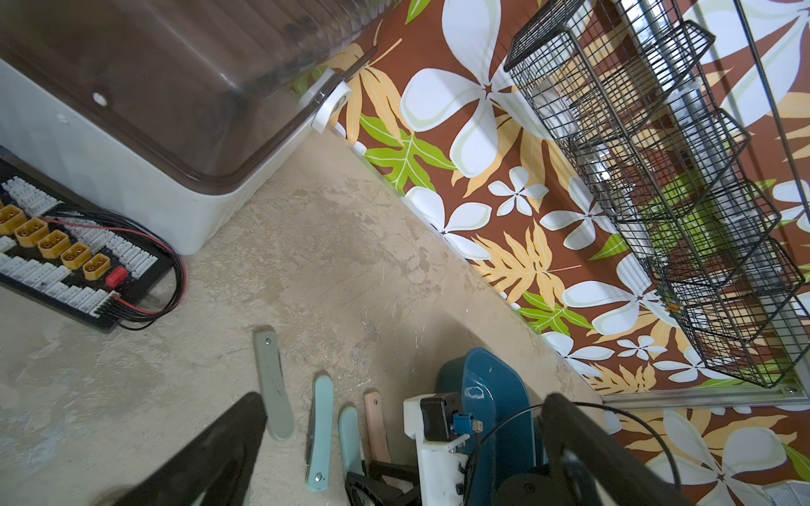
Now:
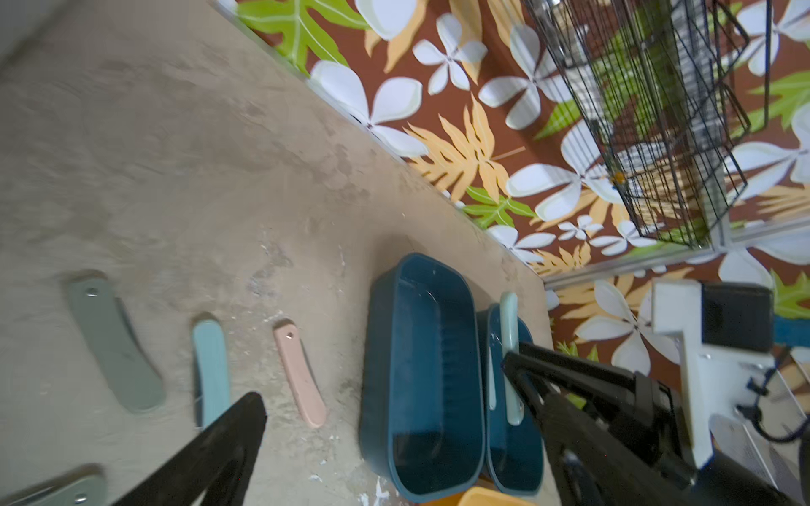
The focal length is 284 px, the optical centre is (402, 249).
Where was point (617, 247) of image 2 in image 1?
[687, 375]
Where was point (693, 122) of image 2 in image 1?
[748, 266]
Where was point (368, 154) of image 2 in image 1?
[442, 256]
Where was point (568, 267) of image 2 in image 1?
[630, 388]
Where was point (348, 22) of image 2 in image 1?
[441, 165]
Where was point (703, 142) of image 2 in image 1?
[763, 284]
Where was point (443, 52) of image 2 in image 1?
[512, 189]
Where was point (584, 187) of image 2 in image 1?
[642, 308]
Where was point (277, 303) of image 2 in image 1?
[368, 372]
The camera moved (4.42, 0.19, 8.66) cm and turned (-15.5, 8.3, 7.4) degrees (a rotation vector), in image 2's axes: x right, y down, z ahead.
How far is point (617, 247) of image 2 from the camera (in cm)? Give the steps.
Same point in image 1: (687, 375)
Lens distortion: small
Corrected for the turn = (687, 375) rotated by (15.5, -8.3, -7.4) degrees = (608, 254)
Shift in x = 608 - 617 = -9 px, too small to triangulate
Depth ≈ 73.7 cm
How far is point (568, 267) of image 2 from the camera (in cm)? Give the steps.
Same point in image 1: (630, 388)
Lens distortion: small, but non-square pixels can throw off triangulation
Depth ≈ 84.1 cm
